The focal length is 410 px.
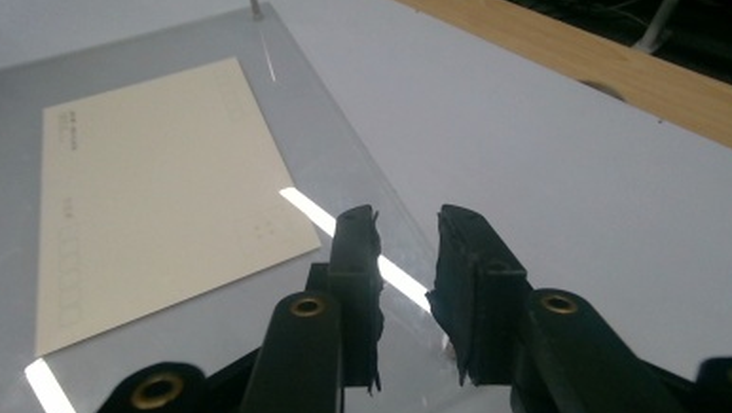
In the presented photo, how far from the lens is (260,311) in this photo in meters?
0.188

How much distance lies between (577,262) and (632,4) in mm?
1801

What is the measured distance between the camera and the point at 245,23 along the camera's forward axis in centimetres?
33.9

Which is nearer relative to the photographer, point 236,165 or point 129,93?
point 236,165

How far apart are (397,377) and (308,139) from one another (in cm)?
15.0

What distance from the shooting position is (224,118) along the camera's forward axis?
0.268m

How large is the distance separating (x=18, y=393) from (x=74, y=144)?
0.149 metres

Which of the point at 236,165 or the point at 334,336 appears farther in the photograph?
the point at 236,165

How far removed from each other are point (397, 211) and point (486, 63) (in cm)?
14.9

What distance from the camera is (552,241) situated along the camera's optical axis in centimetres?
20.7

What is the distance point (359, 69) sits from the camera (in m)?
0.298

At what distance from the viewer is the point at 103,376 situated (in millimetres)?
173

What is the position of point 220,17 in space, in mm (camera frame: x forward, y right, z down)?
(345, -121, -157)

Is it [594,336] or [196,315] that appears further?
[196,315]

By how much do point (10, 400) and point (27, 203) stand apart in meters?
0.110

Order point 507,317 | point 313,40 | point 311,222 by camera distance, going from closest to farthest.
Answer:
1. point 507,317
2. point 311,222
3. point 313,40

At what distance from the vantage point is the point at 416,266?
201 mm

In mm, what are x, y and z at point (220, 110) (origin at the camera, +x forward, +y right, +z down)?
(273, -96, -63)

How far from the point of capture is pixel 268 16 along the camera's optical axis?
1.133ft

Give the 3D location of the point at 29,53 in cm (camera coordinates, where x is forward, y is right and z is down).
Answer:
(32.0, -25.9, -11.8)

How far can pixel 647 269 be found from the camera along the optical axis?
0.196 meters

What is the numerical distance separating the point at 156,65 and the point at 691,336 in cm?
36.2

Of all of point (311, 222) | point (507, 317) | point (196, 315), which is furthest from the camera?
point (311, 222)
